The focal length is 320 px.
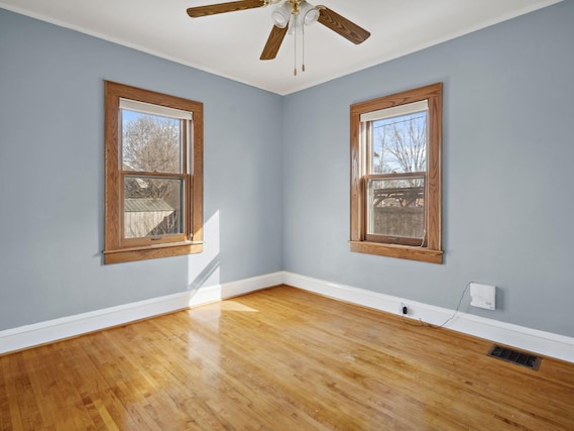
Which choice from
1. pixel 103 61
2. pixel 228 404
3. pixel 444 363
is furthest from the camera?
pixel 103 61

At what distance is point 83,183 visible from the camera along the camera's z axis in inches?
123

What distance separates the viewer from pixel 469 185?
10.0 ft

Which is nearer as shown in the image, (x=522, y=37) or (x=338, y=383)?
(x=338, y=383)

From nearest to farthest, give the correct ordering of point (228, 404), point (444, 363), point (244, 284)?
point (228, 404)
point (444, 363)
point (244, 284)

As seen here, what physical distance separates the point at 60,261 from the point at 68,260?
0.06 m

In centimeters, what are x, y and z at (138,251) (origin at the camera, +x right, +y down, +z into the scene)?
(-158, 39, 348)

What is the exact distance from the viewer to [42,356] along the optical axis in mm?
2696

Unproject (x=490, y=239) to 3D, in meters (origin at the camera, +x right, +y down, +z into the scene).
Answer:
(1.87, 0.22, 2.94)

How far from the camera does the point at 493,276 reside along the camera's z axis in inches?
115

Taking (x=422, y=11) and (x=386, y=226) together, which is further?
(x=386, y=226)

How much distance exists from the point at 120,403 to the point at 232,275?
7.68 feet

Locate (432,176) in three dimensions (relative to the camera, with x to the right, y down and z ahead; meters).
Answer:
(1.48, -0.40, 3.28)

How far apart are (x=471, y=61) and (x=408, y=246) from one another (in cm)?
190

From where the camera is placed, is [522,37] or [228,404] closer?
[228,404]

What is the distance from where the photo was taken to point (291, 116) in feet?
15.8

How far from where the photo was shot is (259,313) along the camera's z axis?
368 centimetres

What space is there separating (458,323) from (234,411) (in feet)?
7.48

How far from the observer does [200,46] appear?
3424 mm

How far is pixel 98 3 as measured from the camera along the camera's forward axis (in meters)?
2.68

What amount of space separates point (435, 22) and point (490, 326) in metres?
2.80

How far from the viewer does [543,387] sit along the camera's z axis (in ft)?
7.24

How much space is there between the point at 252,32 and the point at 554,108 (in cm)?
269
